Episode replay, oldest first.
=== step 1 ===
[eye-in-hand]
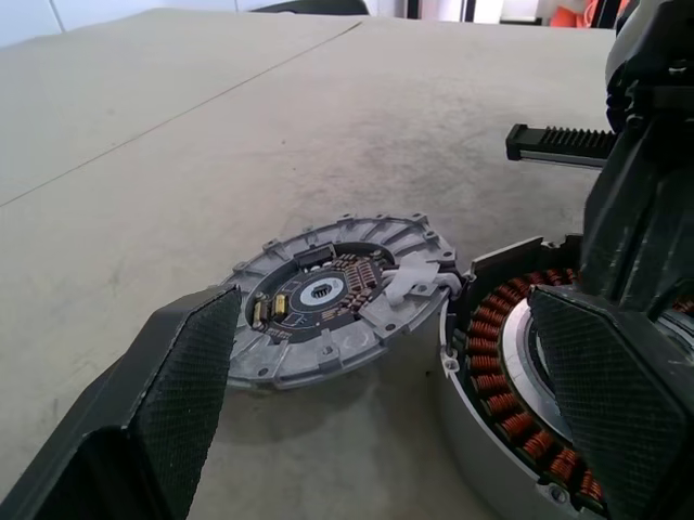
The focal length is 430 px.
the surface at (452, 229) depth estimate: 18 centimeters
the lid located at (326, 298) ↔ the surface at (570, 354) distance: 6 centimeters
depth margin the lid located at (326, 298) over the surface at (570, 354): 4 centimeters
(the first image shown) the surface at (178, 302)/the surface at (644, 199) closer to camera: the surface at (178, 302)
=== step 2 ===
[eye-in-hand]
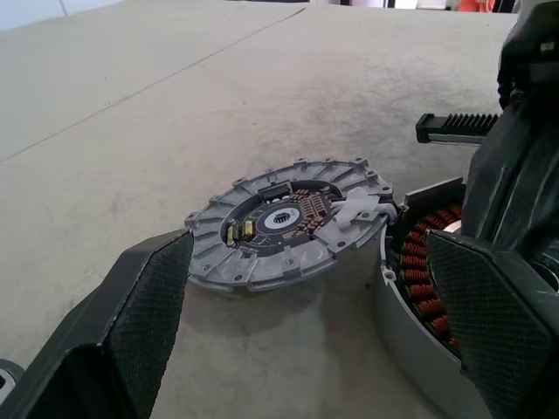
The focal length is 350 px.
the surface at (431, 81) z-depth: 27 centimeters
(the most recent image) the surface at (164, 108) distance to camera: 26 centimeters
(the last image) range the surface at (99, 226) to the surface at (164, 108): 13 centimeters
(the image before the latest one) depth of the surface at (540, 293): 9 centimeters
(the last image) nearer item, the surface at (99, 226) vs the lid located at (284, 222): the lid located at (284, 222)
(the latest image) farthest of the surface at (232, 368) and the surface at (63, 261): the surface at (63, 261)
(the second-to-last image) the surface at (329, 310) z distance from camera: 12 centimeters
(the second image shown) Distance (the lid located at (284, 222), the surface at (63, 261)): 10 centimeters
